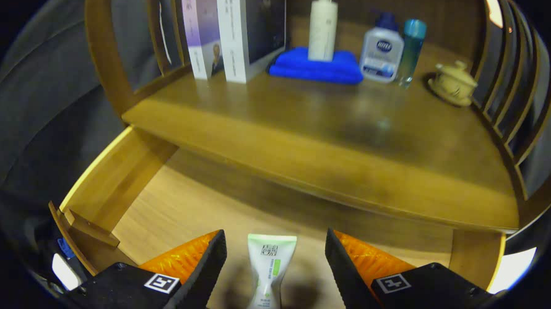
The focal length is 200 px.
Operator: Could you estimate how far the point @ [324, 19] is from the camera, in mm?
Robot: 236 mm
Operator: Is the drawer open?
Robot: Yes, the drawer is pulled open.
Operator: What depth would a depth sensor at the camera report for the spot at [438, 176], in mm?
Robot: 139 mm
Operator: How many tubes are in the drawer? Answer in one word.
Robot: One
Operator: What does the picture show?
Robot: A gripper with orange-and-black fingers is over an open wooden drawer holding a white and green tube, below a wooden surface with bottles, boxes, a blue cloth and a small lidded pot.
